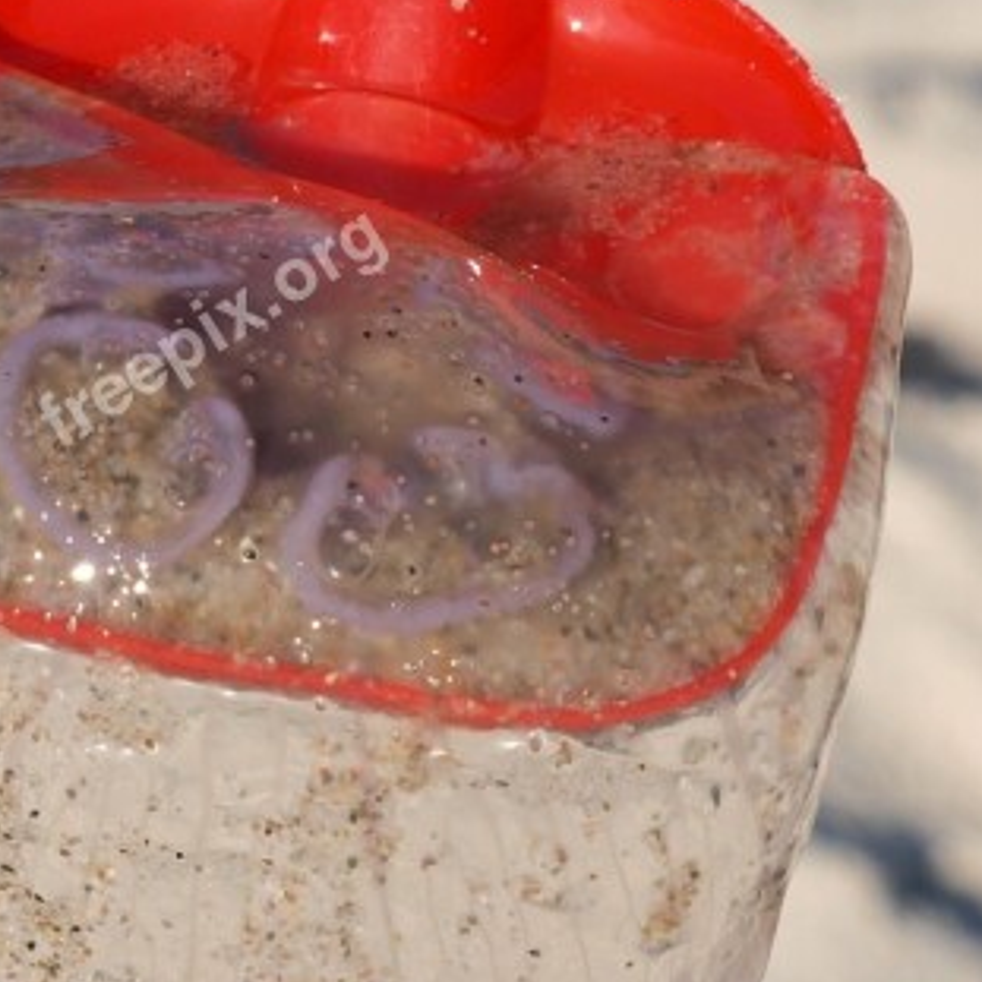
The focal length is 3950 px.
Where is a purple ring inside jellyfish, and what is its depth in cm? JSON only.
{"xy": [396, 503], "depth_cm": 41.1}
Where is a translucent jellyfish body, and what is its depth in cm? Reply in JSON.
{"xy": [282, 582], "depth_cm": 40.7}
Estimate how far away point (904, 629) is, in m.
0.601
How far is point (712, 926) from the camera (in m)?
0.436
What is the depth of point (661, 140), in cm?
48.4
